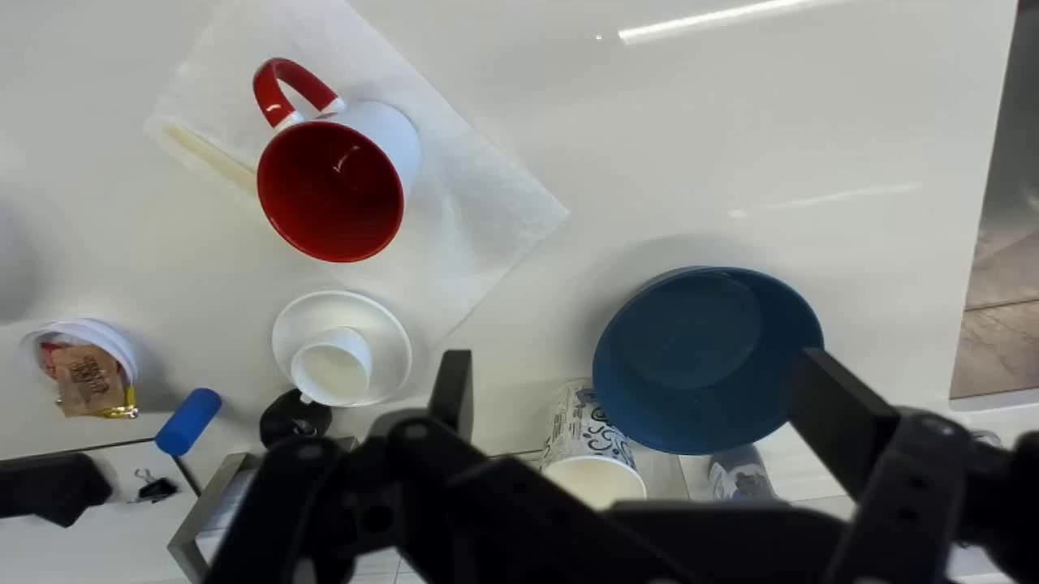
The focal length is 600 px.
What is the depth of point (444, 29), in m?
0.41
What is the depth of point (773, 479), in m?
0.61
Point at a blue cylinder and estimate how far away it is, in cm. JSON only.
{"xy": [178, 435], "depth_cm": 51.6}
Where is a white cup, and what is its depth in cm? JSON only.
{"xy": [329, 367], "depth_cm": 52.0}
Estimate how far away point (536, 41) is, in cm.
41.2
